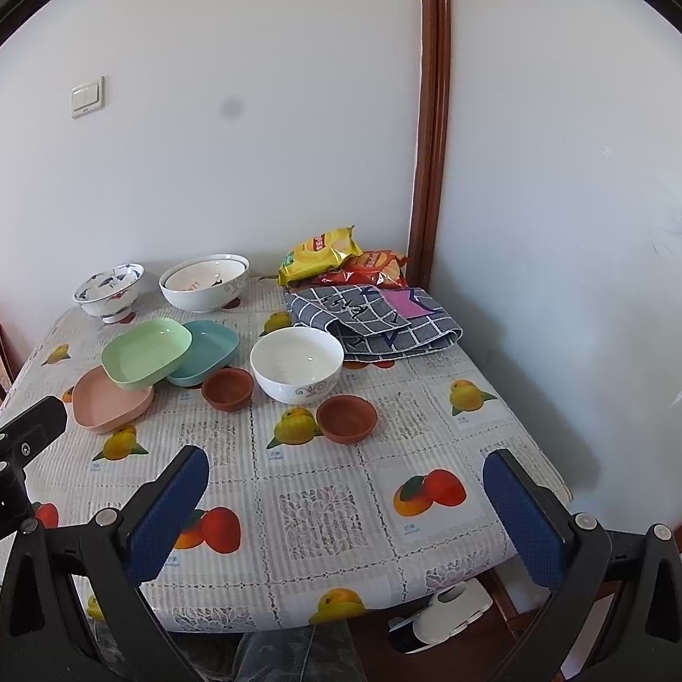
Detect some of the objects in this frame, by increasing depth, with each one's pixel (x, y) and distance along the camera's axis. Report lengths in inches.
- pink plate: [99, 406], 15.1 in
- brown clay bowl: [347, 419], 15.2 in
- brown clay bowl: [229, 389], 16.7 in
- green plate: [145, 354], 17.3 in
- white bowl: [294, 365], 18.1 in
- white bowl: [109, 296], 19.8 in
- blue plate: [212, 344], 20.4 in
- checkered folded cloth: [372, 324], 21.1 in
- red chip bag: [382, 269], 25.2 in
- yellow chip bag: [320, 254], 25.3 in
- white bowl: [205, 284], 26.7 in

